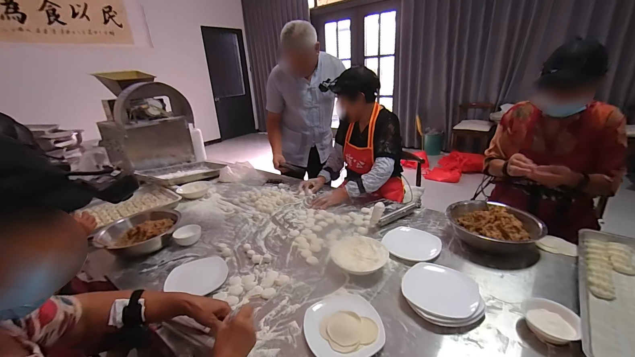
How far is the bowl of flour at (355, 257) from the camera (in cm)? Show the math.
Edge pixels: (330, 248), (387, 261)
Real size ≈ 18.5 cm
Size in the image = √((387 - 330)² + (261 - 248)²) = 58 px
Focal length ≈ 280 px
Depth = focal length × real size / size in the image = 280 × 18.5 / 58 = 89.3 cm
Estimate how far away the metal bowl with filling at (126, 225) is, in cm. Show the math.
Edge pixels: (92, 244), (181, 214)
Real size ≈ 36.1 cm
Size in the image = √((181 - 92)² + (244 - 214)²) = 94 px
Depth = focal length × real size / size in the image = 280 × 36.1 / 94 = 107.5 cm
